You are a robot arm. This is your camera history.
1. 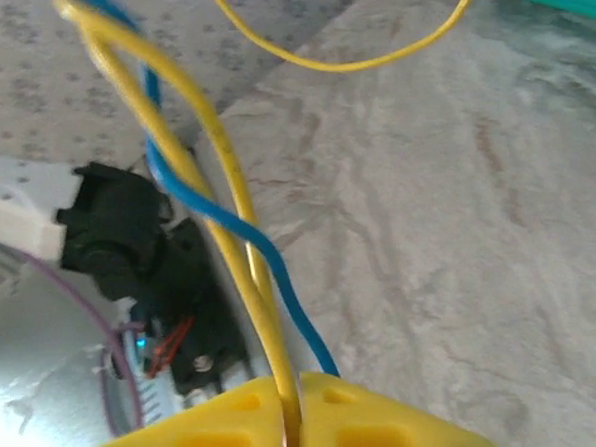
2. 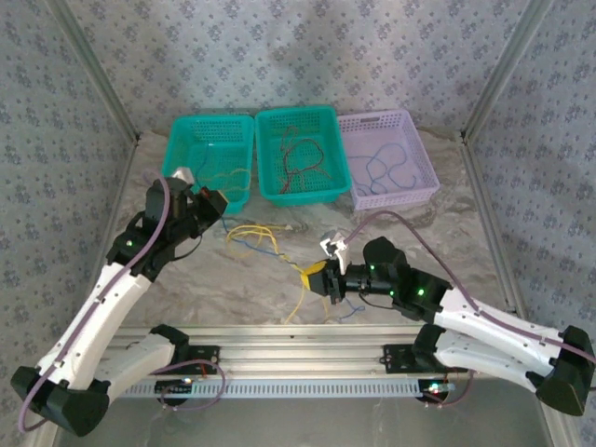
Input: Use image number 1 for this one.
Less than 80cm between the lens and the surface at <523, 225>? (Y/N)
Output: Y
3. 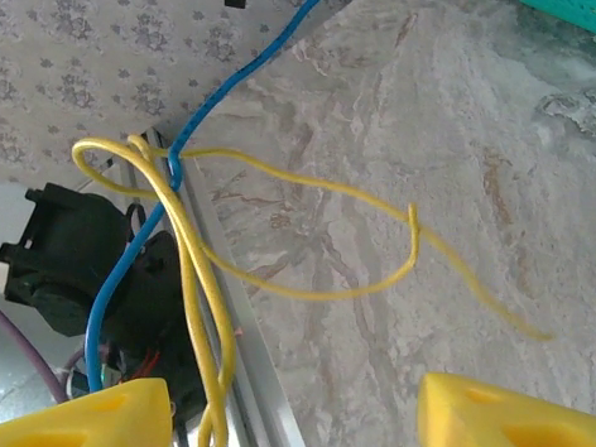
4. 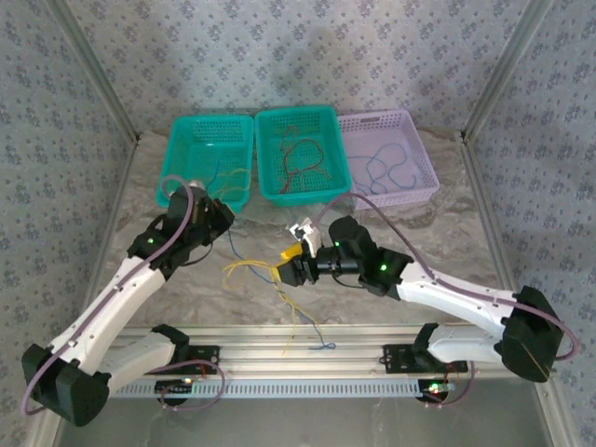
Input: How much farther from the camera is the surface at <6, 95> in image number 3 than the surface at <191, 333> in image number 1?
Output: 13.2cm
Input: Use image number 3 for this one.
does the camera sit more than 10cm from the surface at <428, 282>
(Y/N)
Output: Y
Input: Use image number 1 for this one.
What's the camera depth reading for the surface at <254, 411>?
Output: 7.7cm
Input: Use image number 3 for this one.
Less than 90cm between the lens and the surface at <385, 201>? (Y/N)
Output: Y
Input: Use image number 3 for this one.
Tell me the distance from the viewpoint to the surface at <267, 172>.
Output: 47.9cm
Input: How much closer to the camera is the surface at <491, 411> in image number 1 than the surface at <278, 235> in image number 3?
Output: 14.4cm
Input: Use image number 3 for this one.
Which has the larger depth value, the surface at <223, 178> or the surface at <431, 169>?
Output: the surface at <223, 178>
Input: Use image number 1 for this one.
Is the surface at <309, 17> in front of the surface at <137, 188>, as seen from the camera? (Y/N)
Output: N
